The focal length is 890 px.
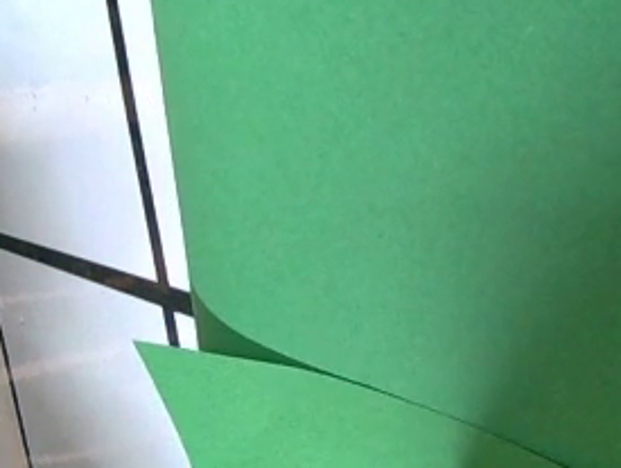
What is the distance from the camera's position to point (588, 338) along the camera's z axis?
0.074 m

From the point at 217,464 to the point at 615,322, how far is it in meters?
0.079

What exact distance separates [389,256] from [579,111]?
30mm

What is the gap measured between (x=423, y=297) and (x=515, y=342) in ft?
0.041

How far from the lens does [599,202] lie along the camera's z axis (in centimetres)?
6.9

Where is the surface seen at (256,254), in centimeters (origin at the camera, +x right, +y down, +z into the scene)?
(-0.6, 0.3, 11.5)

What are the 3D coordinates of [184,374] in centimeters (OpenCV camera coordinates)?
(-1.8, 2.0, 13.4)

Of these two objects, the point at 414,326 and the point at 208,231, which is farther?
the point at 208,231

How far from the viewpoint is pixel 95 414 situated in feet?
0.615

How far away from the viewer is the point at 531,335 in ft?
0.260

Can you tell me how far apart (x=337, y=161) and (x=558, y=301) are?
31 millimetres

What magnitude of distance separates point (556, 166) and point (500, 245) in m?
0.010

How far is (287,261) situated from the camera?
109 mm

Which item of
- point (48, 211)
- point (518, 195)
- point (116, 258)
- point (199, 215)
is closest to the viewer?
point (518, 195)

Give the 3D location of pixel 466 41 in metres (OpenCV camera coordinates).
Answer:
(0.014, -0.017, 0.077)

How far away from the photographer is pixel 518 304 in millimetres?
80

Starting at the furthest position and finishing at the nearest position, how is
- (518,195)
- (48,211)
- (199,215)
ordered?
(48,211) > (199,215) > (518,195)

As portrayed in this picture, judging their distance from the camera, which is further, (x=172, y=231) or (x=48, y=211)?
(x=48, y=211)

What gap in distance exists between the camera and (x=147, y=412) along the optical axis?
164 millimetres

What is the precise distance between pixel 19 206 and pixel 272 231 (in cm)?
10.1

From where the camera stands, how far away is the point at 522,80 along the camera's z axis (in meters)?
0.073

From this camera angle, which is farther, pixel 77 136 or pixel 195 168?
pixel 77 136

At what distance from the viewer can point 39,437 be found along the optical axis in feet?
0.744
